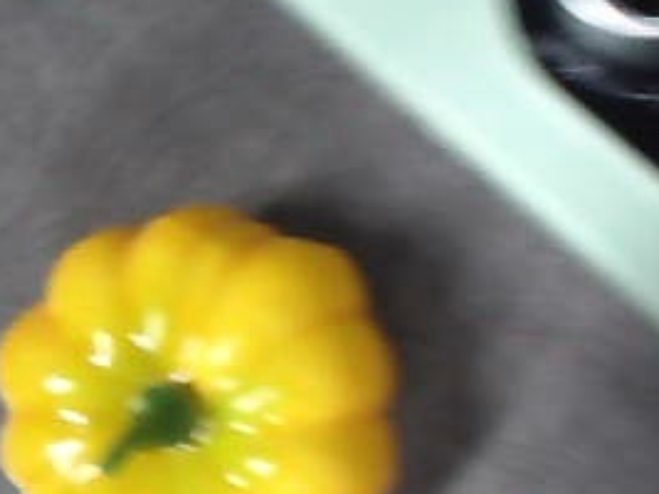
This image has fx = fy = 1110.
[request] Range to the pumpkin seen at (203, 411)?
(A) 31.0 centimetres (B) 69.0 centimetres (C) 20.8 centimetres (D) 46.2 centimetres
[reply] (C)
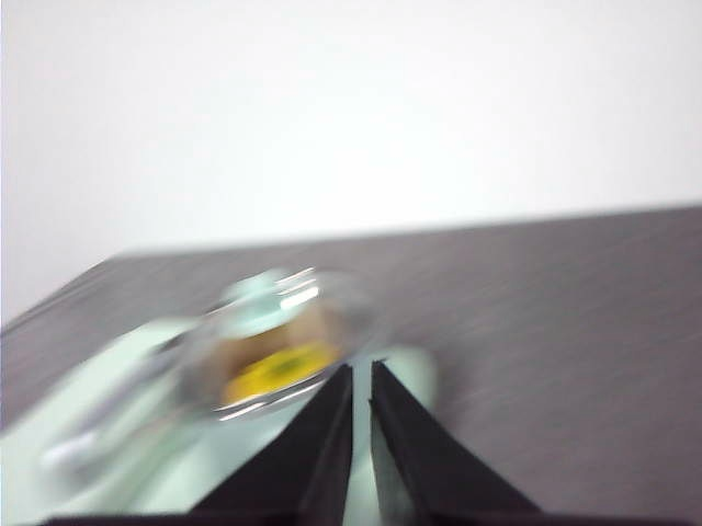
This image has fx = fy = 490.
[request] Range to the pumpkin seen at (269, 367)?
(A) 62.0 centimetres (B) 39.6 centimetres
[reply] (B)
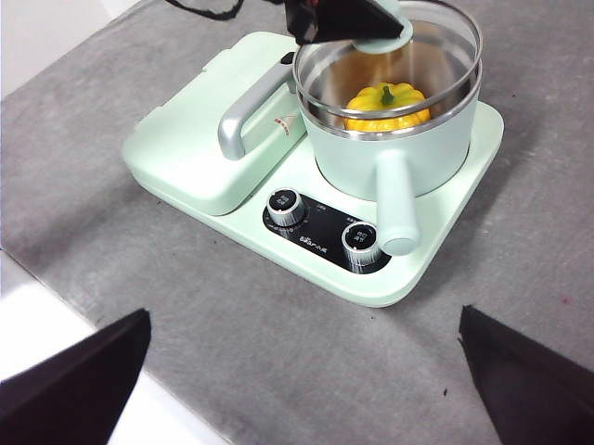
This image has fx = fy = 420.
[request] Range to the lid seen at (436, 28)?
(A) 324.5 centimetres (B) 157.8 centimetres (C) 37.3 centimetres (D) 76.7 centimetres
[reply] (C)
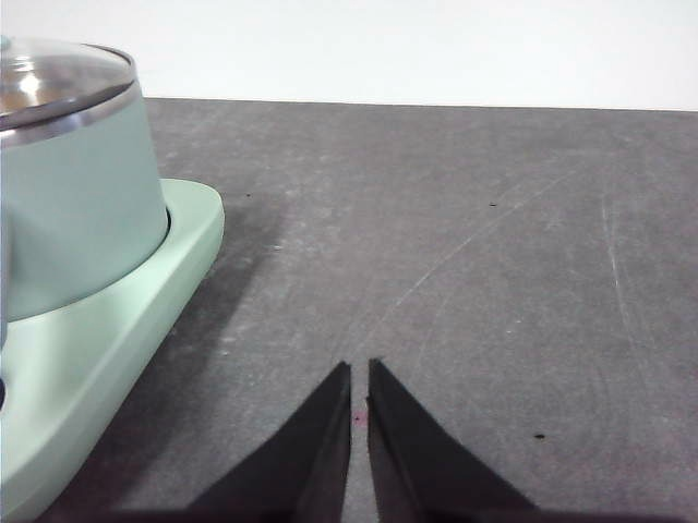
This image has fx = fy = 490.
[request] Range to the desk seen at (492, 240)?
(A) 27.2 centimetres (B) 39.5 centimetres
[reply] (B)
